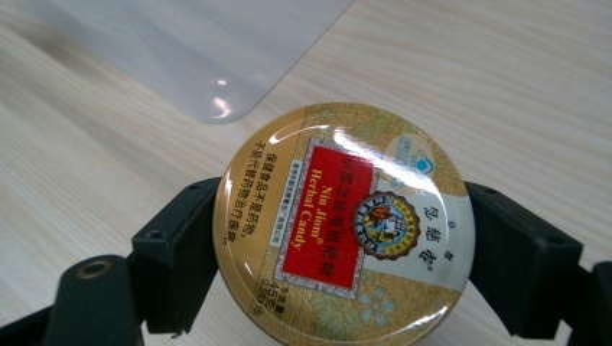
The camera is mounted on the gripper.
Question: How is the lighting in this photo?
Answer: The scene is well lit, with bright reflections on the shiny surfaces.

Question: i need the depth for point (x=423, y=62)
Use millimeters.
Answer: 215mm

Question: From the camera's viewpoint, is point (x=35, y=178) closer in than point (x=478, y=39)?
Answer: yes

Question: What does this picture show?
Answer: A round gold tin of Nin Jiom Herbal Candy sits between the black jaws of a gripper above a pale wood-grain surface, with a translucent plastic item at the top left.

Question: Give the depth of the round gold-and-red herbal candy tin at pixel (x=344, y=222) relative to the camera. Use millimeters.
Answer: 70mm

